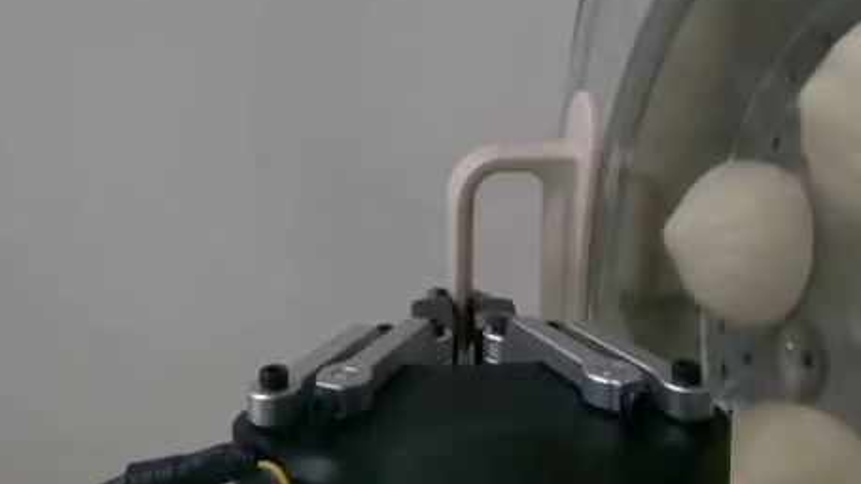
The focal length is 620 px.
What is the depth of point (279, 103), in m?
0.54
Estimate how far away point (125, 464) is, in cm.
61.3
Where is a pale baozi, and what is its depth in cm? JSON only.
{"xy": [738, 225], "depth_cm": 27.5}
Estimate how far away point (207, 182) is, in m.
0.56
